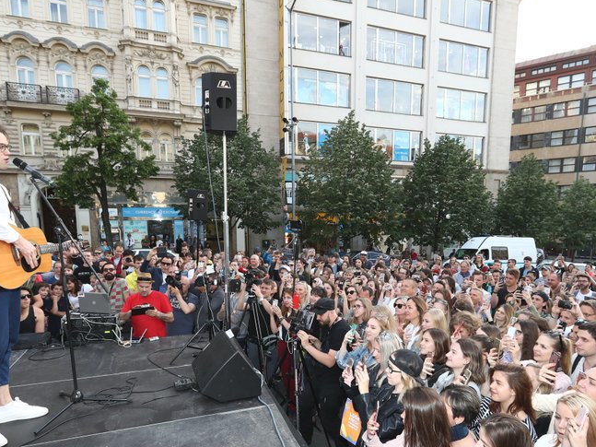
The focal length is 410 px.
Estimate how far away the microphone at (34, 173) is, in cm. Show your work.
Edges: (13, 159), (49, 185)
Real size across the view ≈ 37.8 cm
Size in the image = √((49 - 13)² + (185 - 159)²) = 44 px
Depth = focal length · real size / size in the image = 410 · 37.8 / 44 = 352.2 cm
